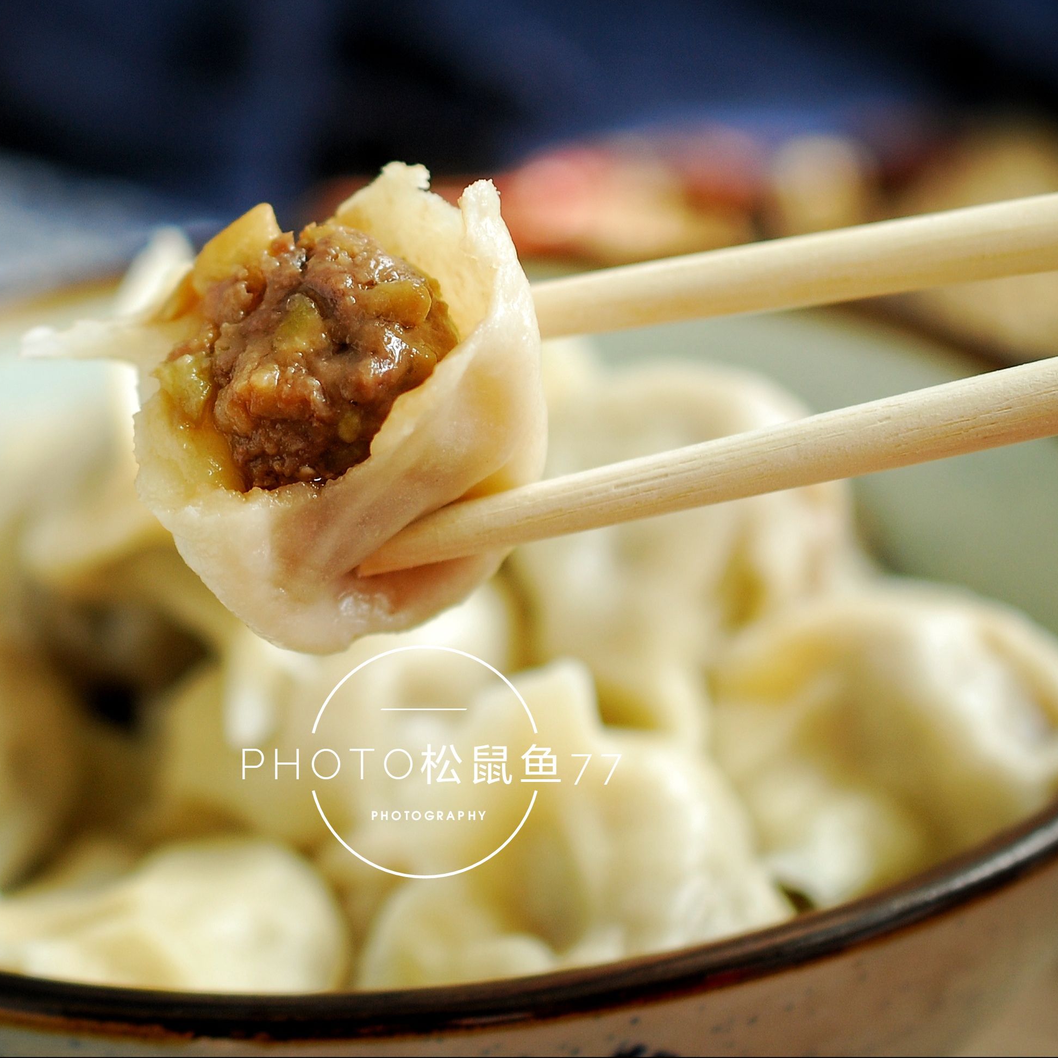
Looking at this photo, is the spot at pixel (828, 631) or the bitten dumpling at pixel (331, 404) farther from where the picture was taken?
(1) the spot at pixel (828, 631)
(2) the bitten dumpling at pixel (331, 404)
(1) the spot at pixel (828, 631)

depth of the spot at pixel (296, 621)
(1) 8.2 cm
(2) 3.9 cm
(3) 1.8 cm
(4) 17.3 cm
(4) 17.3 cm

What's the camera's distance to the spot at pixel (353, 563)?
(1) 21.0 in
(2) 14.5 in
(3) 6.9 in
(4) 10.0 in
(3) 6.9 in

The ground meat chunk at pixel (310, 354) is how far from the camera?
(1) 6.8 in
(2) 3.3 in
(1) 6.8 in

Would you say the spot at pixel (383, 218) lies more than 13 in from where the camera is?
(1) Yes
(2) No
(2) No

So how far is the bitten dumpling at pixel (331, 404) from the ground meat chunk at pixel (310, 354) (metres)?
0.004 m

